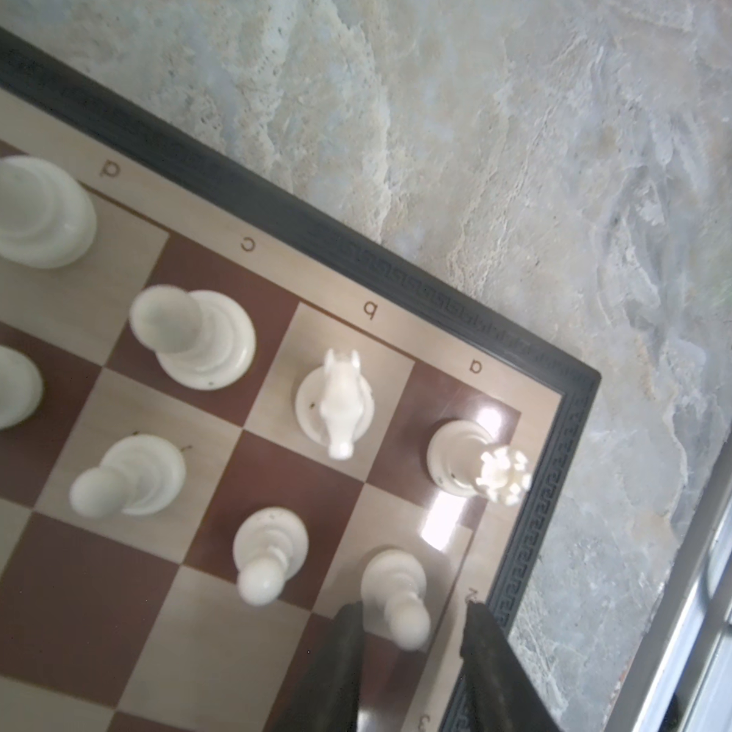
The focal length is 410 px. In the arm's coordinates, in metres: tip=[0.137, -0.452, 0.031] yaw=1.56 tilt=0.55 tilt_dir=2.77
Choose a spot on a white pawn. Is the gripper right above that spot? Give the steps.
White pawn: at (395, 582)
Spot straight below the gripper: (409, 627)
Offset right in the image ≈ -0.002 m
Offset up in the image ≈ 0.008 m
Image right, in the arm's axes = (cos(yaw), sin(yaw)) = (cos(1.56), sin(1.56)) = (0.011, 1.000)
Image up, in the arm's axes = (-sin(yaw), cos(yaw)) = (-1.000, 0.011)
Move = offset right · image right + offset up · image up = -0.002 · (0.011, 1.000) + 0.008 · (-1.000, 0.011) = (-0.008, -0.002) m
Target = tip + move = (0.137, -0.452) + (-0.008, -0.002) = (0.129, -0.454) m
Length of the move = √((-0.008)² + (-0.002)²) = 0.008 m
Lined up (within 0.02 m)? 0.008 < 0.02, so yes
